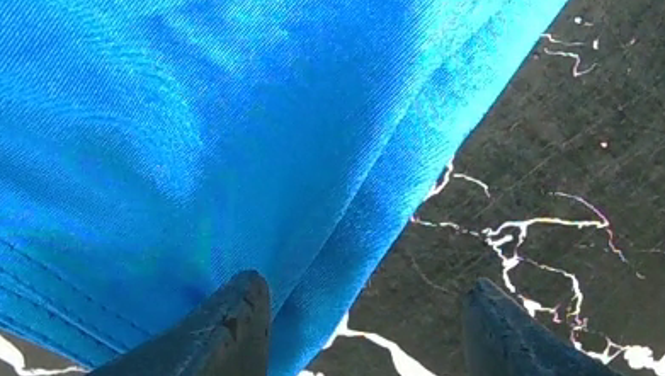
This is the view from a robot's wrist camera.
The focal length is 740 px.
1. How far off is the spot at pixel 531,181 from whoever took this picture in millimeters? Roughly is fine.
195 mm
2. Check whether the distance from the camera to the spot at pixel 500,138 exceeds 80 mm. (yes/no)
yes
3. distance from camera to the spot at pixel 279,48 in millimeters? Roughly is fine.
152 mm
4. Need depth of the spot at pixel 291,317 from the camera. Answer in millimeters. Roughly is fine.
173 mm
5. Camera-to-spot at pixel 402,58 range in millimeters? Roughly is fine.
158 mm
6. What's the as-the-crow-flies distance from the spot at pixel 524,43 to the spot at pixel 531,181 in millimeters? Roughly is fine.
42 mm
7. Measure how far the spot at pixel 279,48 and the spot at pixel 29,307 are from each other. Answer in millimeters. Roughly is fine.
75 mm
